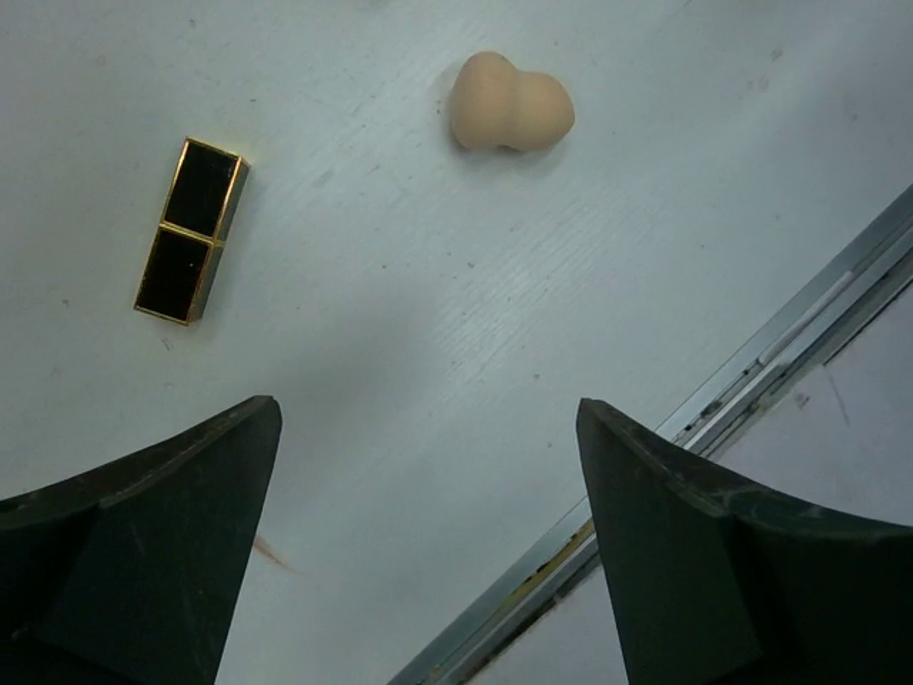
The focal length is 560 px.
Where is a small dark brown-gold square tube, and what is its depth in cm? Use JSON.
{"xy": [210, 174], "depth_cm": 22.6}
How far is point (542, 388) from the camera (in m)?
0.287
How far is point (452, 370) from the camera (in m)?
0.278
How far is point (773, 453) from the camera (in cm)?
31.4
